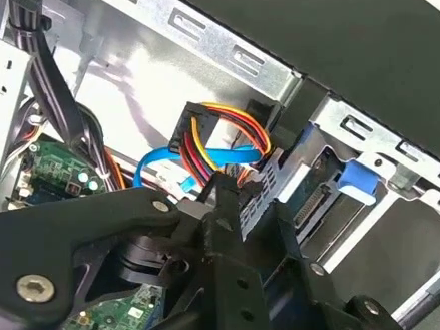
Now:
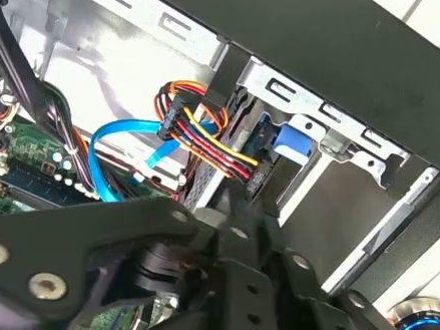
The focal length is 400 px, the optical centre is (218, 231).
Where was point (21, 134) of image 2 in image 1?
[46, 153]
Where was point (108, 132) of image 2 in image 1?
[153, 160]
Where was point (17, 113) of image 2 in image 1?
[43, 132]
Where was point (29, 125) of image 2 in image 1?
[54, 144]
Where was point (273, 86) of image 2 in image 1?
[348, 124]
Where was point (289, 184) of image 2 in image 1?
[348, 222]
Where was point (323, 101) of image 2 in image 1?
[401, 140]
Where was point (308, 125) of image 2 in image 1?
[377, 162]
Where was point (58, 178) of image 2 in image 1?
hidden
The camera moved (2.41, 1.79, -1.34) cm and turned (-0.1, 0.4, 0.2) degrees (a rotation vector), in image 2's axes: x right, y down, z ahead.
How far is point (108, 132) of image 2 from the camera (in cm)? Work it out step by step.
Same point in image 1: (153, 160)
Lens distortion: small
Without the rotation = (153, 160) rotated by (0.1, -0.4, -0.2) degrees = (150, 159)
Parallax in x = 150 - 108 = 42 px
Pixels from centre = 150 - 218 = -68 px
Depth = (focal length · move right - pixels from centre · move ahead) / parallax = (400 · 2.41 - (-68) · (-1.34)) / 42 = (964 - 91.12) / 42 = 872.88 / 42 = 20.8 cm
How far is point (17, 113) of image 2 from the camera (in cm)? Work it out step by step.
Same point in image 1: (43, 132)
Lens distortion: small
Without the rotation = (43, 132) rotated by (0.1, -0.4, -0.2) degrees = (39, 132)
Parallax in x = 39 - 17 = 22 px
Pixels from centre = 39 - 218 = -179 px
Depth = (focal length · move right - pixels from centre · move ahead) / parallax = (400 · 2.41 - (-179) · (-1.34)) / 22 = (964 - 239.86) / 22 = 724.14 / 22 = 32.9 cm
